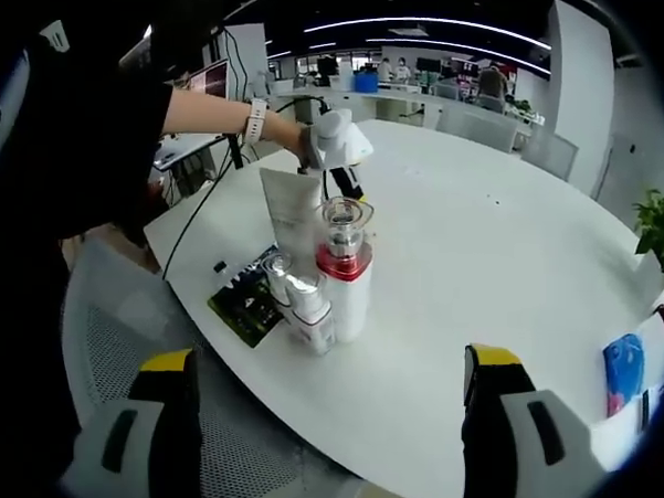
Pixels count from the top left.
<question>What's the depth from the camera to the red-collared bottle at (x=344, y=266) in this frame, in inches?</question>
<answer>6.7in</answer>
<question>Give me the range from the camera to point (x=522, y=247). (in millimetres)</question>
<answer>341mm</answer>
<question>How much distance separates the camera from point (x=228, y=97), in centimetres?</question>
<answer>52.8cm</answer>
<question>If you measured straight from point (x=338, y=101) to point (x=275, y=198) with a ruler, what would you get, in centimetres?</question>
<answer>291.2cm</answer>
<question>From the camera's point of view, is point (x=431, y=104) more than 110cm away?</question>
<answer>Yes</answer>
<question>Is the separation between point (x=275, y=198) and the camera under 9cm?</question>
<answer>No</answer>
